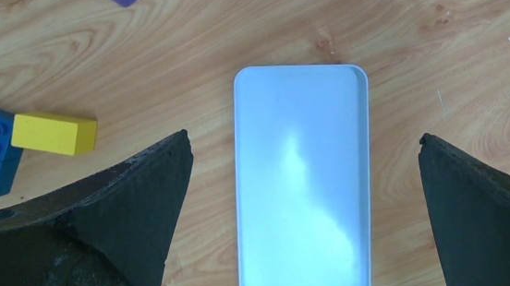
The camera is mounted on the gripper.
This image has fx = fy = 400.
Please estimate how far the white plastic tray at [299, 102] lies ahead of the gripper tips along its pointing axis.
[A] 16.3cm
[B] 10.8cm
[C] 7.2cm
B
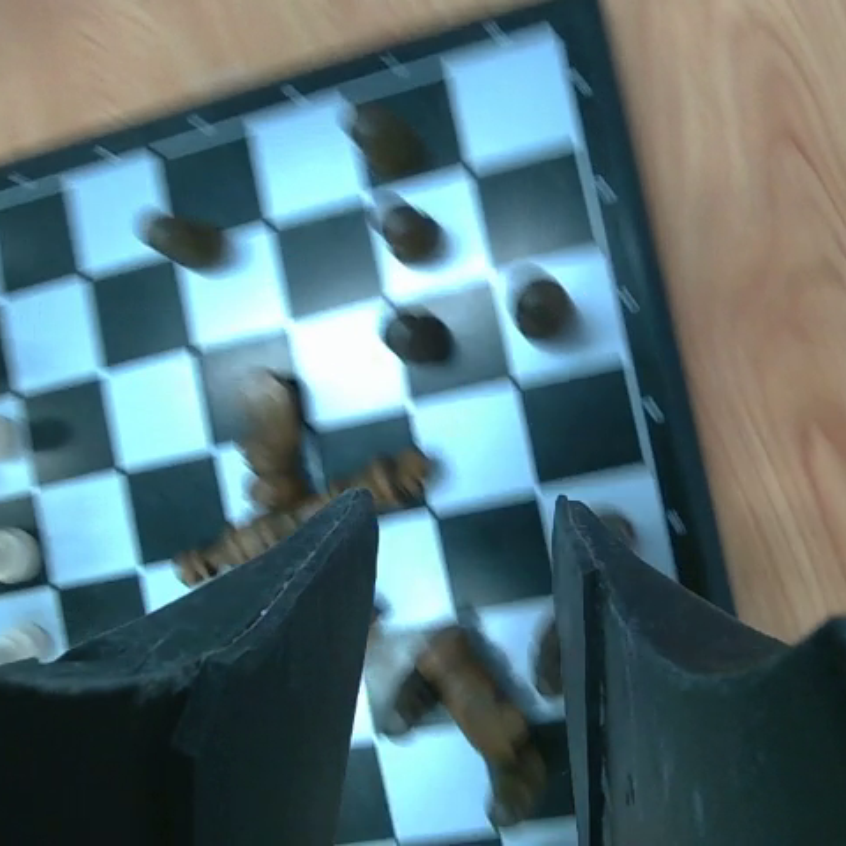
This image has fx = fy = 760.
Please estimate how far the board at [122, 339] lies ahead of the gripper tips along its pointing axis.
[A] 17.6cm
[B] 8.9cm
B
